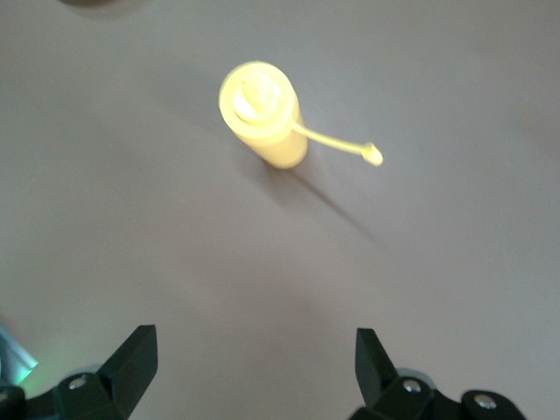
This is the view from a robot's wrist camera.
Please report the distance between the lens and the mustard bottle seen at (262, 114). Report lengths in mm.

262

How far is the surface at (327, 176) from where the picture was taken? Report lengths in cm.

42.8

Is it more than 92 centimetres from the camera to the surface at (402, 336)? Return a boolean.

false

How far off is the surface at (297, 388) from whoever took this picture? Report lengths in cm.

43.6

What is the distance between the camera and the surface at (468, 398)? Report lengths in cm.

9.7

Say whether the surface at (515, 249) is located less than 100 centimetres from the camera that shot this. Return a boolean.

true

